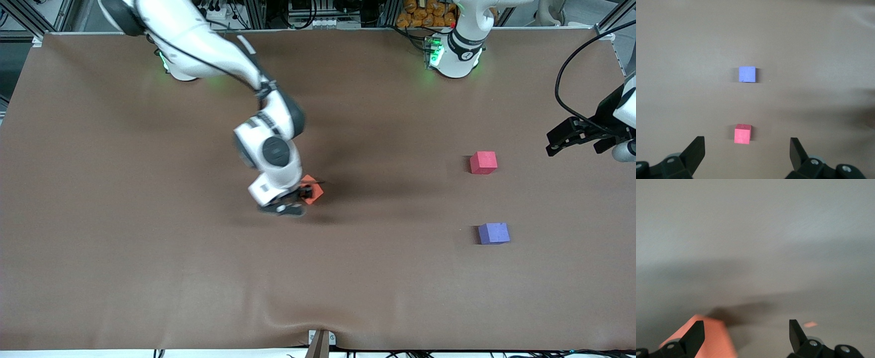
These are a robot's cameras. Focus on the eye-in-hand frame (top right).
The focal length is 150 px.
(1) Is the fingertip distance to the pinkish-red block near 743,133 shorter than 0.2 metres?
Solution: nope
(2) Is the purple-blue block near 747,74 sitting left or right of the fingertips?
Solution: left
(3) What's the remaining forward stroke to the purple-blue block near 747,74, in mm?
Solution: 390
